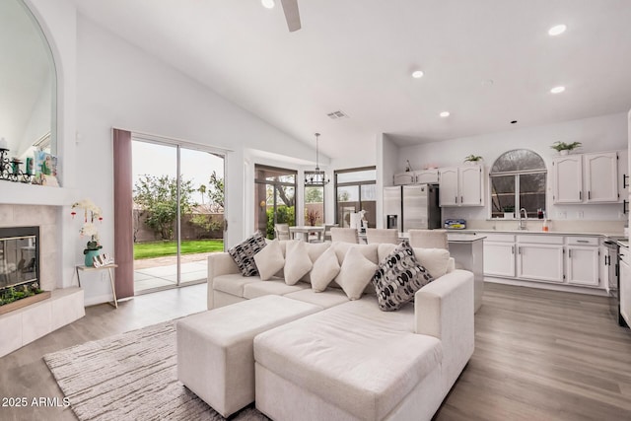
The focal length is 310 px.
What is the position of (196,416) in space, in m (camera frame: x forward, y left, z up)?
(1.80, 0.69, -1.20)

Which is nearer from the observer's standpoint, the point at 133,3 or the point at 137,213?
the point at 133,3

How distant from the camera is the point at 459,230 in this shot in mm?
5738

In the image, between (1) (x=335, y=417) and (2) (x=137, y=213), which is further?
(2) (x=137, y=213)

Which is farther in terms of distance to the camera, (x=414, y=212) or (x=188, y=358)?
(x=414, y=212)

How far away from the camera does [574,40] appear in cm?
333

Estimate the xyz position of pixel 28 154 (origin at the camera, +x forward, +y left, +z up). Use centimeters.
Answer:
(346, 322, 63)

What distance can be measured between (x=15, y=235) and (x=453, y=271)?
171 inches

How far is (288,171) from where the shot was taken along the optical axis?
8422 mm

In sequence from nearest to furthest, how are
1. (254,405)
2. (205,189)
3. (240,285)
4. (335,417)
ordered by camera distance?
(335,417) → (254,405) → (240,285) → (205,189)

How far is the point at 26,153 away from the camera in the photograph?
3443 millimetres

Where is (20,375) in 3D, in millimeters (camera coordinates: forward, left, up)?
(2297, 2194, -1223)

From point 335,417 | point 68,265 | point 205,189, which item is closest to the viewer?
point 335,417

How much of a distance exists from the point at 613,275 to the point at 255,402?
162 inches

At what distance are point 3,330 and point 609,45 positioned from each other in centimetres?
654

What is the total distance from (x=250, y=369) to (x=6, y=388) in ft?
5.85

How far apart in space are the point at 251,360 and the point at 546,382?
6.63ft

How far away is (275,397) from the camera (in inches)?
65.4

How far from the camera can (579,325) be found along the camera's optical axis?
10.5 feet

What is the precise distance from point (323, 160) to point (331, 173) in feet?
1.55

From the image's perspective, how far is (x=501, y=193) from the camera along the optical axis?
18.6 feet

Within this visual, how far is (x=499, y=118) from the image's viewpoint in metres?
5.18

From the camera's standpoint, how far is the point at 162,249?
201 inches
